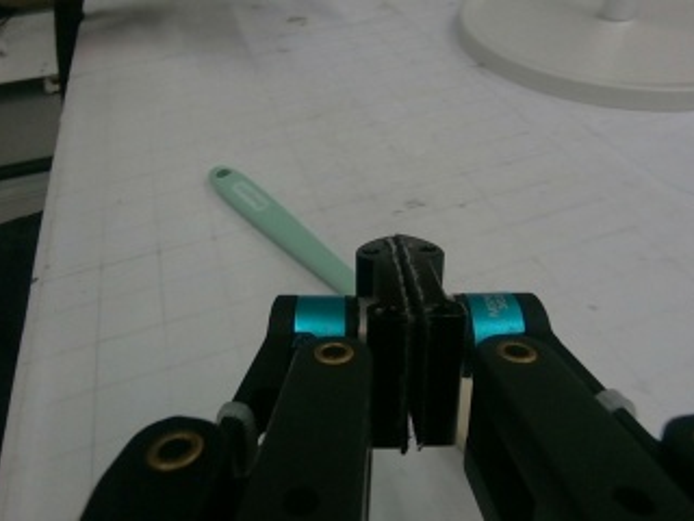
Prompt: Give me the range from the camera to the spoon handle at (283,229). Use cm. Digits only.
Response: 19.8

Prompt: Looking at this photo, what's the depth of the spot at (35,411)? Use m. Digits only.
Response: 0.149

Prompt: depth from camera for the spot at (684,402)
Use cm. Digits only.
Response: 13.9

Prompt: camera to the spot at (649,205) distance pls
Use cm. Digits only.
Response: 20.2

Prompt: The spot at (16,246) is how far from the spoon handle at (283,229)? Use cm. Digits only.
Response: 21.6

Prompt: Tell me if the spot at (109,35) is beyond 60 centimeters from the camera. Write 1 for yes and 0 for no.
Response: 0

